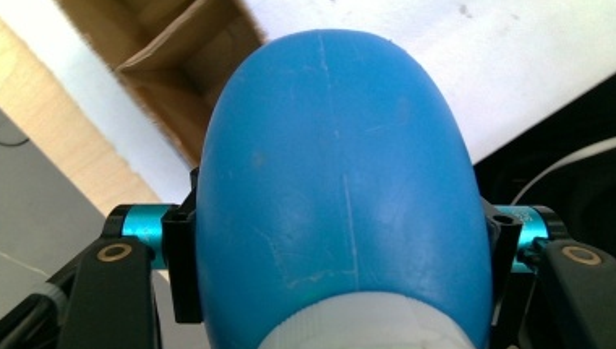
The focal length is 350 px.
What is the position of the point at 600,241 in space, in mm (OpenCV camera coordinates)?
(393, 90, 485)

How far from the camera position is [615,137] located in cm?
53.6

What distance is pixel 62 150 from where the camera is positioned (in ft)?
1.429

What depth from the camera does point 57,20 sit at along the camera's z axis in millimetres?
390

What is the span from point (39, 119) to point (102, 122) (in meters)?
0.082

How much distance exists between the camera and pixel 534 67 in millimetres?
416

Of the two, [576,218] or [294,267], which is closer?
[294,267]

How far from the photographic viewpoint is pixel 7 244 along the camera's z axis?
1.215 meters

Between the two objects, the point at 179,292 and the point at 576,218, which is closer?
the point at 179,292

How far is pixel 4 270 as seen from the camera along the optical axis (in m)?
1.241

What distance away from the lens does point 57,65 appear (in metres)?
0.405

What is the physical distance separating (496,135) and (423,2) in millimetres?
180

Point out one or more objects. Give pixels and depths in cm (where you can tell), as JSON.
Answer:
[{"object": "box", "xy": [185, 67]}, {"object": "bottle", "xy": [339, 169], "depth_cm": 7.0}]

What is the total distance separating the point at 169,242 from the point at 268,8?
1.176 feet

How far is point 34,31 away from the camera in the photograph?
0.393 m

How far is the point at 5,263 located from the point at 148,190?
123.3 cm

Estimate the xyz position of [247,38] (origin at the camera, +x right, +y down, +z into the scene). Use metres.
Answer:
(-0.068, -0.151, 0.390)

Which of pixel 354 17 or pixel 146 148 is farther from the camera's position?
pixel 146 148
